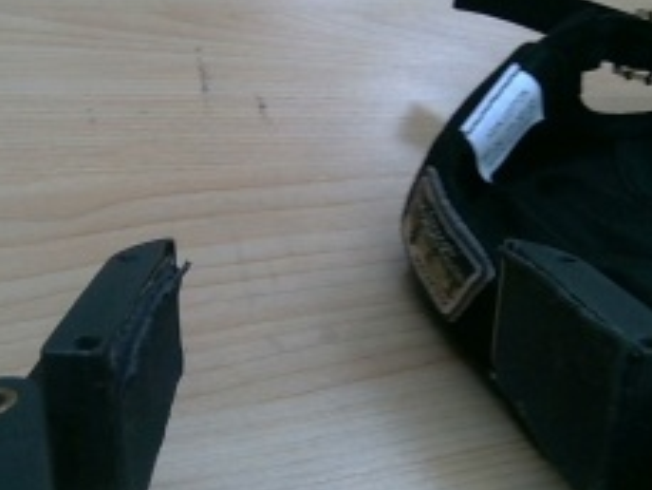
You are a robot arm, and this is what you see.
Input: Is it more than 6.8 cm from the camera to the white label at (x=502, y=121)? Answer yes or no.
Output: yes
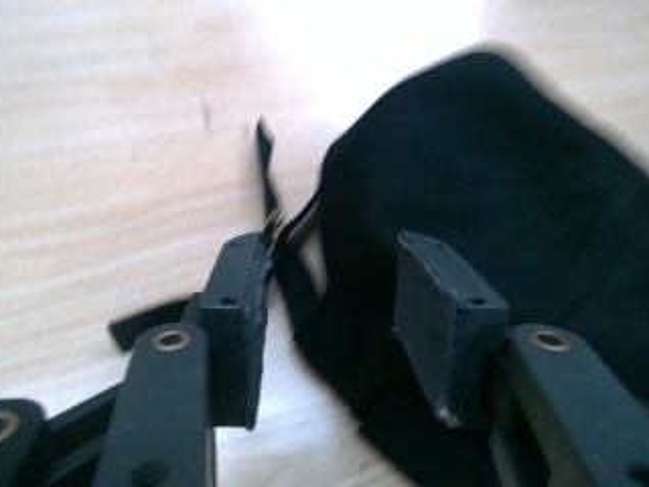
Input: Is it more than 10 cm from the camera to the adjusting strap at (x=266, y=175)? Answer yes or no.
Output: yes
